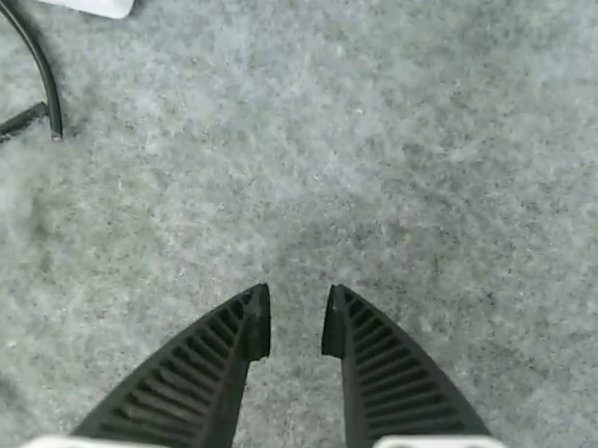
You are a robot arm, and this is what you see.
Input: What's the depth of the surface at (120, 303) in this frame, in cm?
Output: 14.9 centimeters, roughly.
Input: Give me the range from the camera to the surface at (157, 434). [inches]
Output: Estimated at 3.1 inches.
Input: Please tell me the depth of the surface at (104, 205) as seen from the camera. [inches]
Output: Close to 5.9 inches.
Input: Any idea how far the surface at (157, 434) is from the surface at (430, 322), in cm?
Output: roughly 10.0 centimeters
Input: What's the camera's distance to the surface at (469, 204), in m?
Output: That's 0.157 meters.
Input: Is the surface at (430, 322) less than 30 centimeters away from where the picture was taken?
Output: yes
